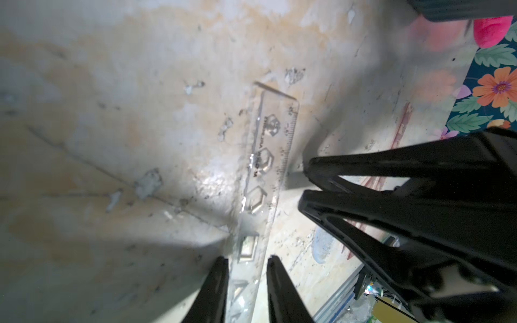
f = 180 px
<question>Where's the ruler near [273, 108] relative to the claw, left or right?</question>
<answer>I'd say right.</answer>
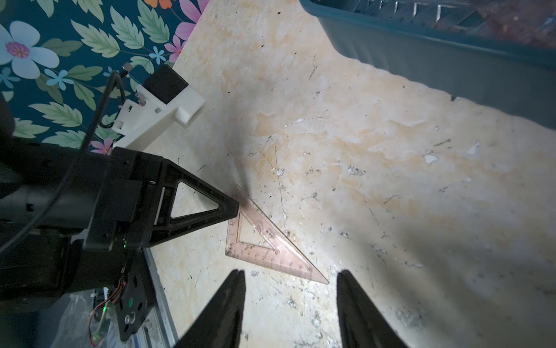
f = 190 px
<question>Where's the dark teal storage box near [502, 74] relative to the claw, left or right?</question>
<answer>I'd say right.</answer>
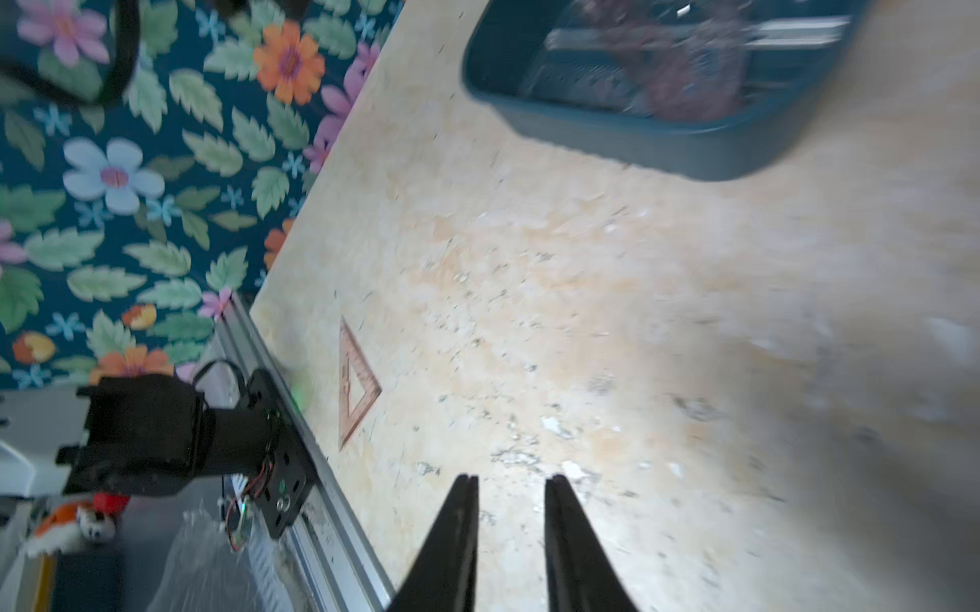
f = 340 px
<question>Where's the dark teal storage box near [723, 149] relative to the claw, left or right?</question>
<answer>I'd say right.</answer>
